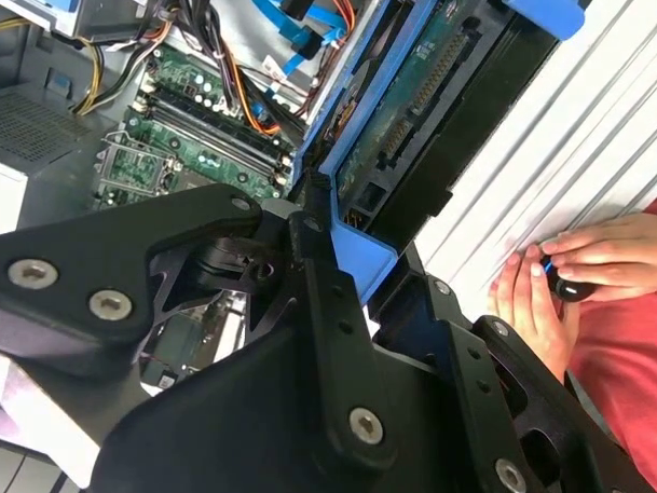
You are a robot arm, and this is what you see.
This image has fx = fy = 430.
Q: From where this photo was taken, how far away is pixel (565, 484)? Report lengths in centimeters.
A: 8.7cm.
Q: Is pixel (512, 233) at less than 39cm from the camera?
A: No.
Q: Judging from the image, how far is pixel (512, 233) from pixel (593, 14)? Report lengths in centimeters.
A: 23.0cm.
